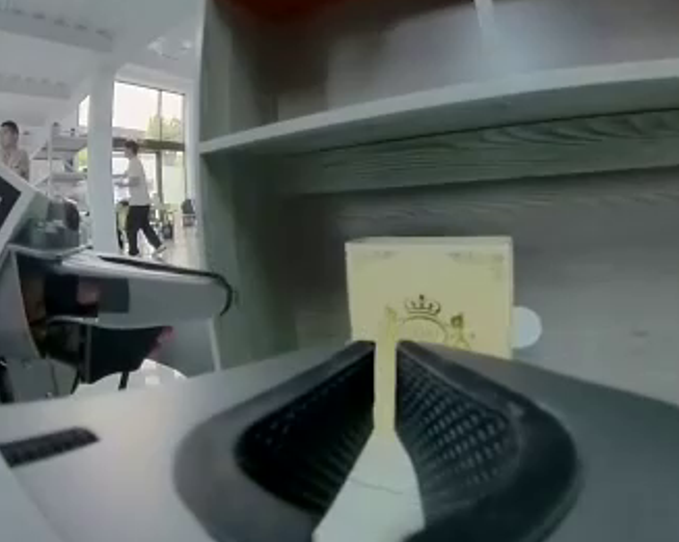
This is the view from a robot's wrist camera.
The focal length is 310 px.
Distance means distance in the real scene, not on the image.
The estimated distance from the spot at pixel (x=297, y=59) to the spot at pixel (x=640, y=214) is 458 mm.
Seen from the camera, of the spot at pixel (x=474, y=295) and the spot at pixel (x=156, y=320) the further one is the spot at pixel (x=474, y=295).
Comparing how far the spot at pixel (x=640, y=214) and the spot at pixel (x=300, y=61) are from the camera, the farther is the spot at pixel (x=300, y=61).
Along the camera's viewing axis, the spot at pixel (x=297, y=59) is 369 mm out.
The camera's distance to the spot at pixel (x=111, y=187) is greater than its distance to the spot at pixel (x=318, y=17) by 2895 mm.
